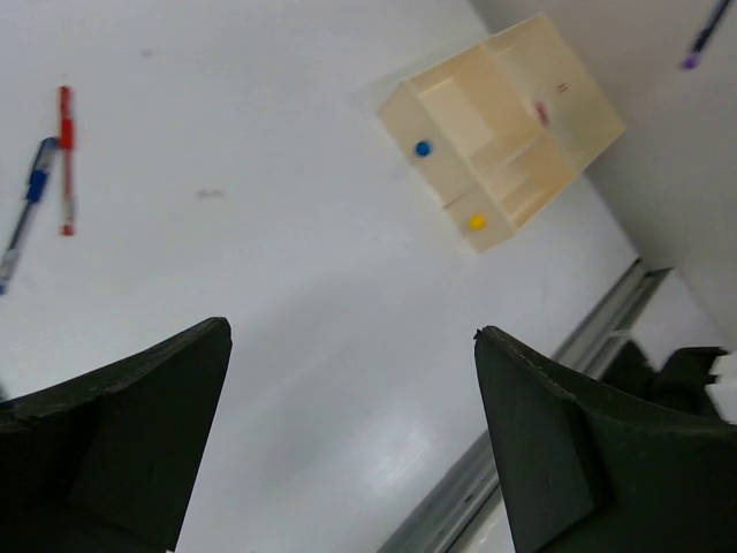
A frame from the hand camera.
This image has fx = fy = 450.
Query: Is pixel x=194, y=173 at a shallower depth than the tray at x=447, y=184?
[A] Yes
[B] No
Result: [A] Yes
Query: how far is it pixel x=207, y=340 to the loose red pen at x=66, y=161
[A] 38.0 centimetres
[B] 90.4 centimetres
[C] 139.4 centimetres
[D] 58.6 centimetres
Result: [A] 38.0 centimetres
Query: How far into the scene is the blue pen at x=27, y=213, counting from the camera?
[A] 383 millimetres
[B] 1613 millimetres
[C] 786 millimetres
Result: [A] 383 millimetres
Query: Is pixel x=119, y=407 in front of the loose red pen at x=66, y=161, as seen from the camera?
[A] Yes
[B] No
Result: [A] Yes
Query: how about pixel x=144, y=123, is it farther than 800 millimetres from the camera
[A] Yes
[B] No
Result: [B] No
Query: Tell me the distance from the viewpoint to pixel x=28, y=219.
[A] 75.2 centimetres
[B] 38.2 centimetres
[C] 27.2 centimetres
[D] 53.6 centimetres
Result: [B] 38.2 centimetres
